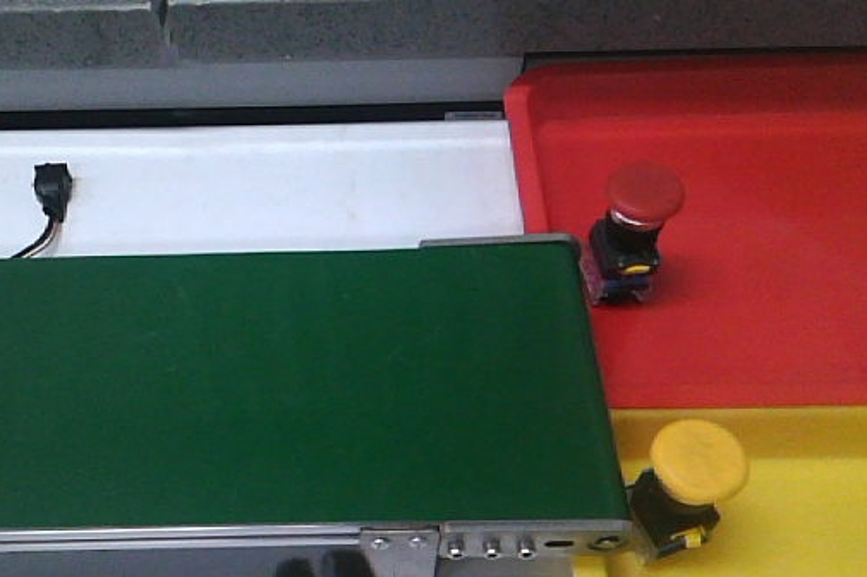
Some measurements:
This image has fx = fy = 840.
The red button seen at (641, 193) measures 0.036 m across.
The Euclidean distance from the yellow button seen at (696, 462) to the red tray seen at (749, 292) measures 0.185 m.
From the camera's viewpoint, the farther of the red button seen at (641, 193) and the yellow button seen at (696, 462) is the red button.
